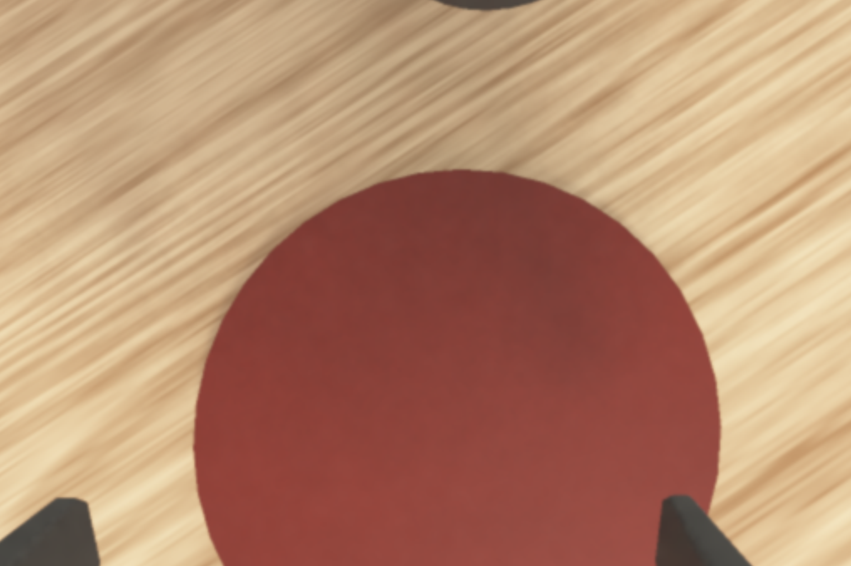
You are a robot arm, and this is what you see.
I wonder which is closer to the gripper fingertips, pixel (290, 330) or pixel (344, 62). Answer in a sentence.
Between pixel (290, 330) and pixel (344, 62), the closer to the fingers is pixel (290, 330).

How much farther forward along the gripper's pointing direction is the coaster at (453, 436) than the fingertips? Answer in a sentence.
The approach-axis offset between the TCP and the coaster is 3.7 centimeters.

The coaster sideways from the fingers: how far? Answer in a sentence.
The TCP must translate sideways to align with the coaster, by 0.9 centimeters right.

